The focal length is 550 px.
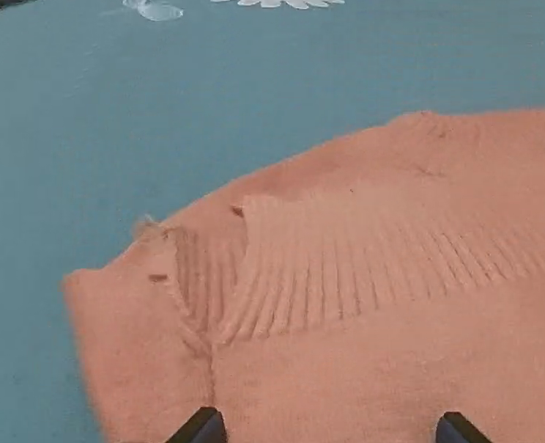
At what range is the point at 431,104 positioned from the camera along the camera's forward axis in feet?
1.132

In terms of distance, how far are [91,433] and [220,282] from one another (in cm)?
7.2

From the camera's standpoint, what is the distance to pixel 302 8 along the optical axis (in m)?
0.493

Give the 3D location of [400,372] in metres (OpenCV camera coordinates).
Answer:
(0.040, 0.047, 0.163)

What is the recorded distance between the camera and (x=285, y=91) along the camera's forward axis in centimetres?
35.5

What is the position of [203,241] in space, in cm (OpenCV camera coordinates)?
(-2.8, 0.8, 22.0)

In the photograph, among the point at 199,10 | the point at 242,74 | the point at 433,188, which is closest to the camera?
the point at 433,188

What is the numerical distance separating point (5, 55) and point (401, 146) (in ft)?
1.223

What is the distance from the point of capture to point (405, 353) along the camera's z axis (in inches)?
6.66

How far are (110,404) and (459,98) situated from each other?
0.300m

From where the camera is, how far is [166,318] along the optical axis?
0.184 m

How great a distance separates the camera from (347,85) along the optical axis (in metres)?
0.363

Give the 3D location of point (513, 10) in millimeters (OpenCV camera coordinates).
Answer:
(260, -243, 535)

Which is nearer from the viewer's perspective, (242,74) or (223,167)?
(223,167)

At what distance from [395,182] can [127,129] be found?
164 millimetres

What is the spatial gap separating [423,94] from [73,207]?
235 millimetres

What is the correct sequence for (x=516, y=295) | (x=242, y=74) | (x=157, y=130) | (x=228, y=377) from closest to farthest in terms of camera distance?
(x=228, y=377) < (x=516, y=295) < (x=157, y=130) < (x=242, y=74)

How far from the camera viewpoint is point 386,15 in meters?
0.487

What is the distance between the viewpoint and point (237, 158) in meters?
0.294

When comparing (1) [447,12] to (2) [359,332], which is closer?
(2) [359,332]

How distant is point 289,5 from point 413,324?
1.325 ft

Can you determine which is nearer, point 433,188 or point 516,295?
point 516,295

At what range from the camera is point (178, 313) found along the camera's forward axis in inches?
7.28
